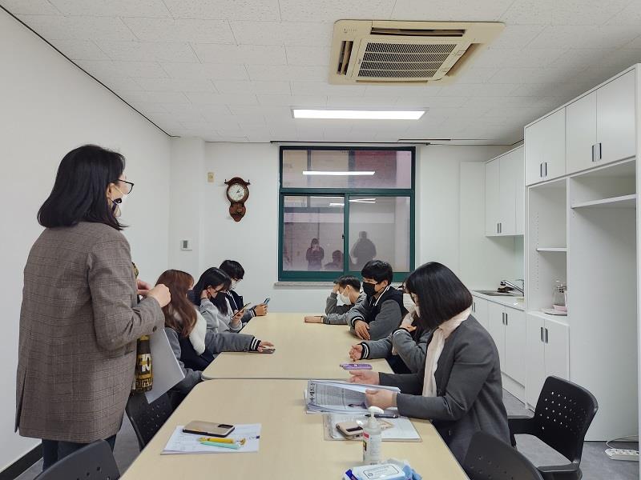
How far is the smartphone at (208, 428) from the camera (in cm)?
153.1
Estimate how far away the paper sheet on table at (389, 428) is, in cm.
158.0
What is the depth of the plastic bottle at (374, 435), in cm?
129.5
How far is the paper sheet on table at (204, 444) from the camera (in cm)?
145.4
